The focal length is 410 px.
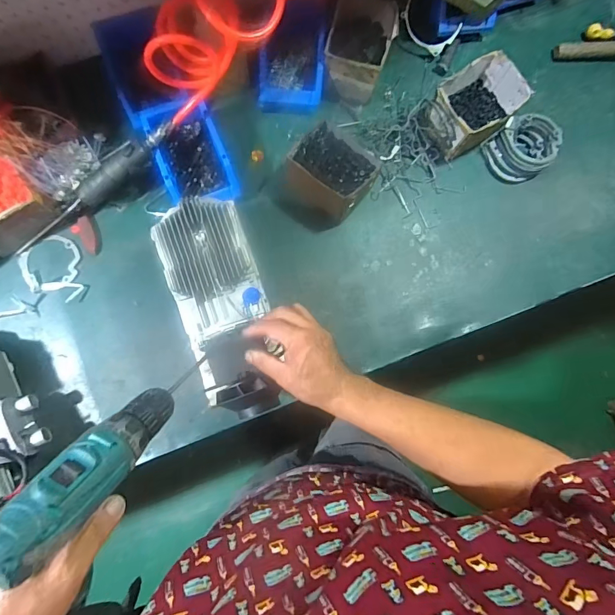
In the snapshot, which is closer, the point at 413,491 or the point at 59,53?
the point at 413,491

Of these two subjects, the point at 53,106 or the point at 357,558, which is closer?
the point at 357,558

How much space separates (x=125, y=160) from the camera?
0.682m

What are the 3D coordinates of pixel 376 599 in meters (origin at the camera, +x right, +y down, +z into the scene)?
(0.036, 0.154, 0.217)

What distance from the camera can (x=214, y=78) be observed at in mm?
649

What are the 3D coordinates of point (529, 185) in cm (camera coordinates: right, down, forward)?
(43.3, -23.8, 80.0)

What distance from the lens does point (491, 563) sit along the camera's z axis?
0.234m

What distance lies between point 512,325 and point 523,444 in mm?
1204

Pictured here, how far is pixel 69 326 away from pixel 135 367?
13.7 centimetres

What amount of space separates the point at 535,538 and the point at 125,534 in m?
1.280

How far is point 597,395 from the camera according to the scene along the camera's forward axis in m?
1.446

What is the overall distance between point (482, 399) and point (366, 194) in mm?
1024

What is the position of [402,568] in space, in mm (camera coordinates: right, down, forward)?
(54, 147, 232)

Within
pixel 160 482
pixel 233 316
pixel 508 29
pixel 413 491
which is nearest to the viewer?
pixel 413 491

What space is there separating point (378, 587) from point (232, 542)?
0.172 m

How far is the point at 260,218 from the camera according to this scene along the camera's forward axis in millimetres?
765

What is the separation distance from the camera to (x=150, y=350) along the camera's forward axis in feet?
2.420

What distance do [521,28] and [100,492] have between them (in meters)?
1.029

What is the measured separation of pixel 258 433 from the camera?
140.2 cm

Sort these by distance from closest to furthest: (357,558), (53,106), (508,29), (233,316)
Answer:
(357,558), (233,316), (53,106), (508,29)

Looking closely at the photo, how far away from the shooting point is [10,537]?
27.8 centimetres

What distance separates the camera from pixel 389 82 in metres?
0.819
